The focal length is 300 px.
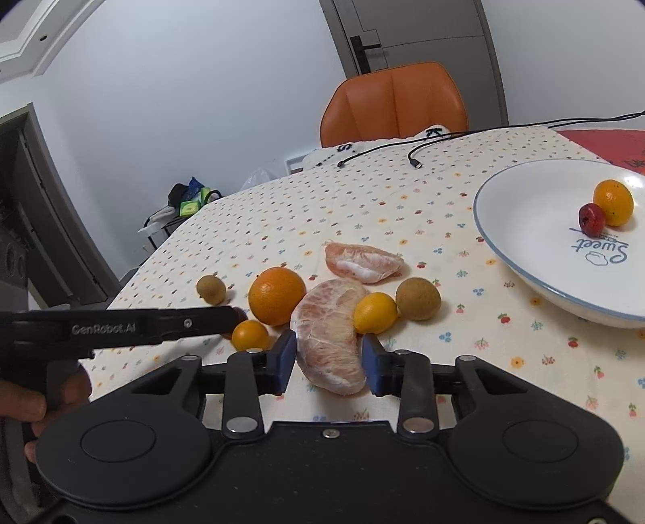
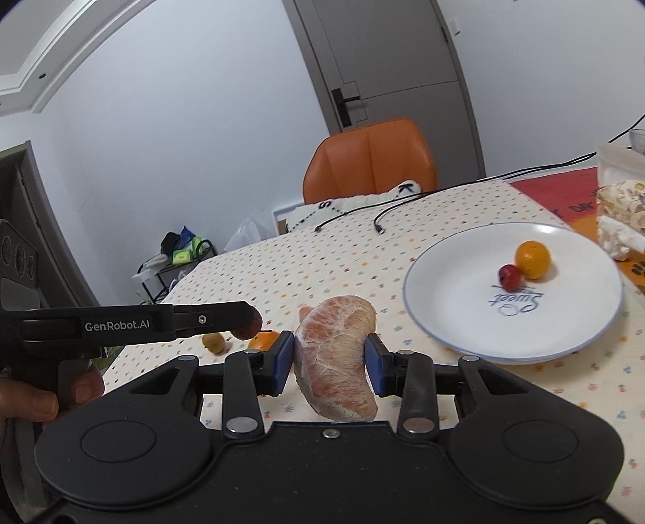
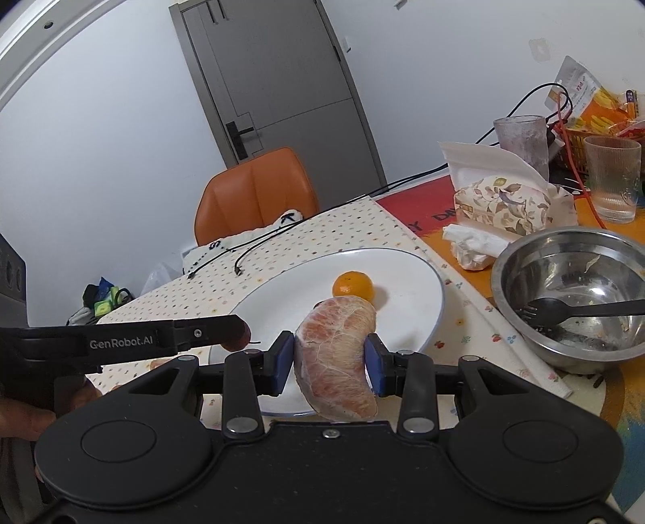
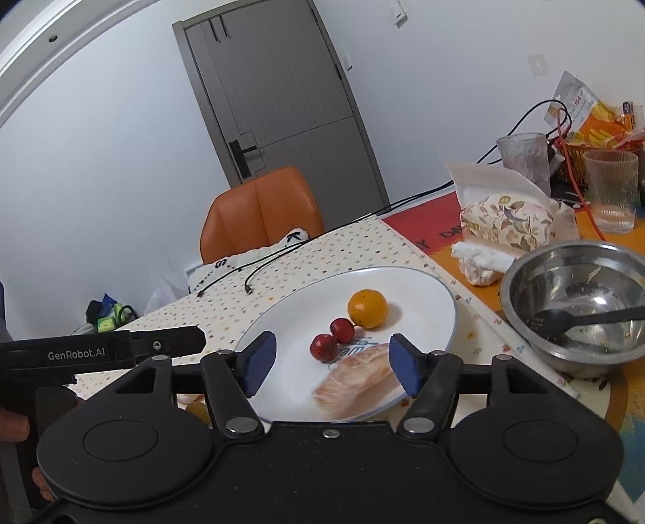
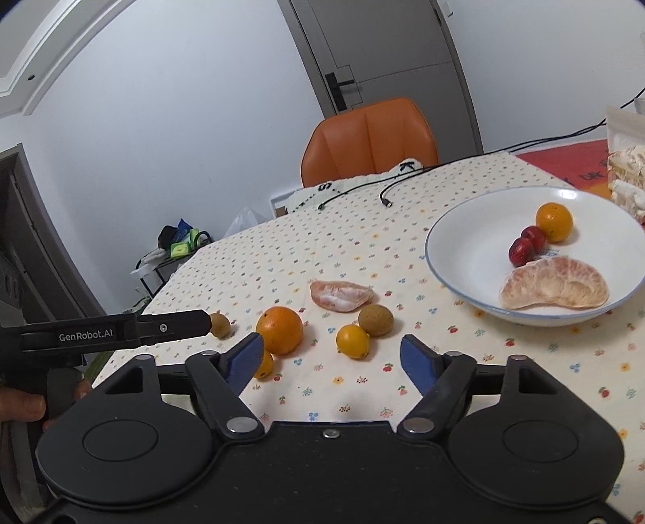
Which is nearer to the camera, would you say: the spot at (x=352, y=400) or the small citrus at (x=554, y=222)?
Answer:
the spot at (x=352, y=400)
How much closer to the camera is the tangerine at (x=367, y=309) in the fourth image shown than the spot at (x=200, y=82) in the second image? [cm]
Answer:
122.3 centimetres
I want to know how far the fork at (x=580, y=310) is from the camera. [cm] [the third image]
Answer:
~16.6 centimetres
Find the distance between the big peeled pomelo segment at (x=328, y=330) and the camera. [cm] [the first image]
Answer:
~15.0 centimetres
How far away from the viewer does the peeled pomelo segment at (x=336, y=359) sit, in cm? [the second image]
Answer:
~12.1 centimetres
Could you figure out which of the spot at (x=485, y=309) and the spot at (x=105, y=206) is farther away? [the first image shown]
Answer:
the spot at (x=105, y=206)
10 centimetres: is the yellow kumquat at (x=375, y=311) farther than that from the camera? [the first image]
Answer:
yes
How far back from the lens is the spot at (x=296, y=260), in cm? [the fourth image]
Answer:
~56.0 centimetres
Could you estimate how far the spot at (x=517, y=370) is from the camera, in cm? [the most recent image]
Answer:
~7.3 centimetres
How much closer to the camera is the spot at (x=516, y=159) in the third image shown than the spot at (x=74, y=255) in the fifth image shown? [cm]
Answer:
183.5 centimetres
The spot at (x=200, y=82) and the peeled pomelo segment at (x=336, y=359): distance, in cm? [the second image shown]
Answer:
~200.1 centimetres
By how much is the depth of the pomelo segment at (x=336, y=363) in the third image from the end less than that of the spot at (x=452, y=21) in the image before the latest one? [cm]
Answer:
49.8 centimetres
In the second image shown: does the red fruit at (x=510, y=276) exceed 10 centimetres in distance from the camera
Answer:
yes
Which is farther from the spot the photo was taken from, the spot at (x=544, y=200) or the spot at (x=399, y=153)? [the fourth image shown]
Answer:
the spot at (x=399, y=153)
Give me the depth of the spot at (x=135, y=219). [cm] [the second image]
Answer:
~194.2 centimetres
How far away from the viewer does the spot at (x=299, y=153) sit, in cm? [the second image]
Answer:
~171.5 centimetres
